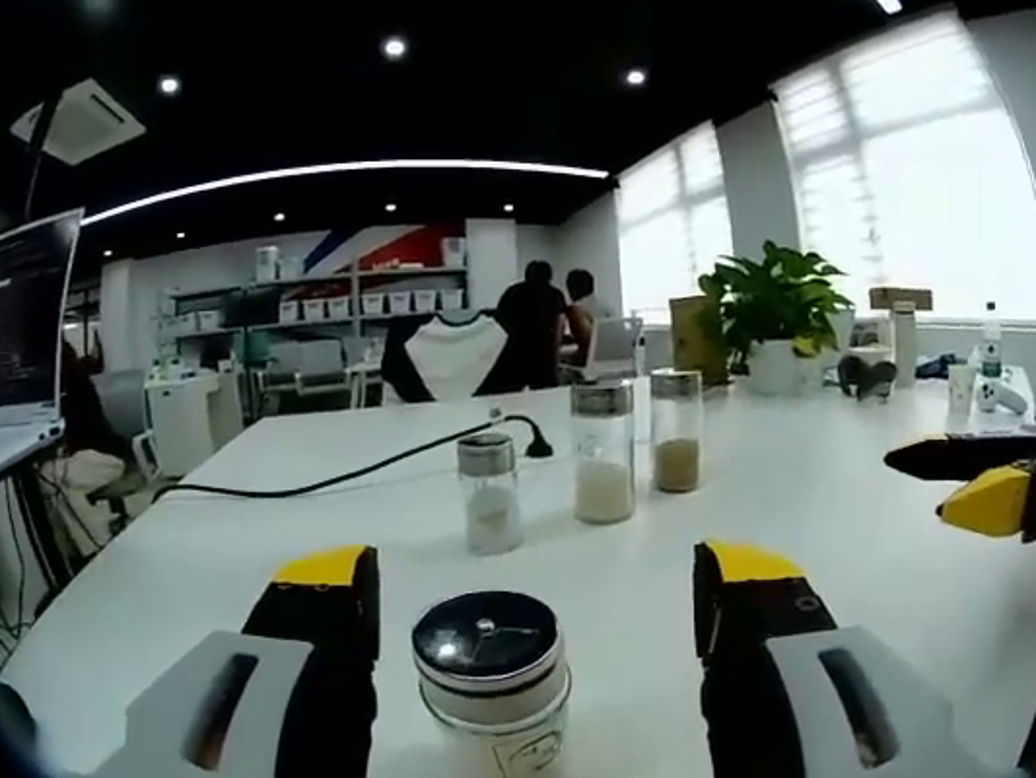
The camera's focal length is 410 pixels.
> Pushing the potted plant over toward the seasoning bottle at (601, 411): right or left, camera view?
left
> If a robot wrongly reported which side of the potted plant the seasoning bottle at (601, 411) is on, what did it report, right or left?
right
> With two side-by-side cameras at this spot, which would have the bigger pixel offset between views: the potted plant or the seasoning bottle at (601, 411)?
the seasoning bottle
